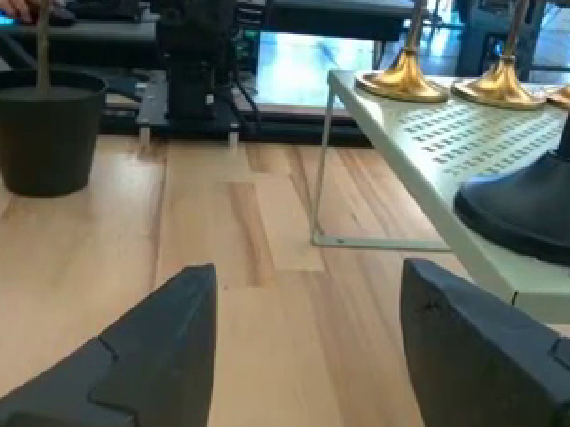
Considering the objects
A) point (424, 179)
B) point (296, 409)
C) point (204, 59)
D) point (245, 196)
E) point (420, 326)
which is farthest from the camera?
point (204, 59)

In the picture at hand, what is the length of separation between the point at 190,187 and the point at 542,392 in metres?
0.57

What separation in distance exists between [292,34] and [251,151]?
42.9 cm

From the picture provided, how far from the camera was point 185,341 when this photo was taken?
74 mm

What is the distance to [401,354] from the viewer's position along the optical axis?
0.41 meters

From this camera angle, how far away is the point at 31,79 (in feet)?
1.93

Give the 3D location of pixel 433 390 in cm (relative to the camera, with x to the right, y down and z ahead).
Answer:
(2.2, 2.6, 9.3)

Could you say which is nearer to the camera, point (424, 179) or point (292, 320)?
point (424, 179)

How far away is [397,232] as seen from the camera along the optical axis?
1.886 ft

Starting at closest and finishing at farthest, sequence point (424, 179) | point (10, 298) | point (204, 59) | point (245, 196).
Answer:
point (424, 179)
point (10, 298)
point (245, 196)
point (204, 59)

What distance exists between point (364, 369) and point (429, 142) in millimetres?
153

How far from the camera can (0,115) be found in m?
0.51

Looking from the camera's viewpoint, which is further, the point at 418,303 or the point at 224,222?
the point at 224,222

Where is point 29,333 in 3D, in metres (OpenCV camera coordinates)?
(-0.164, 0.077, 0.385)

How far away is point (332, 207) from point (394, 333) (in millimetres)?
198

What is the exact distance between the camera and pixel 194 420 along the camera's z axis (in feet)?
0.27

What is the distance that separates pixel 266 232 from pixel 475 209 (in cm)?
32.6

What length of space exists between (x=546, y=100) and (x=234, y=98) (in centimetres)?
43.0

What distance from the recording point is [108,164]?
64.3cm

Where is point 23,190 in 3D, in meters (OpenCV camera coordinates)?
(-0.244, -0.021, 0.554)

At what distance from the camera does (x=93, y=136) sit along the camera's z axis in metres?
0.56

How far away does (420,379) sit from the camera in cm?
9.8

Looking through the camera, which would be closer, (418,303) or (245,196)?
(418,303)
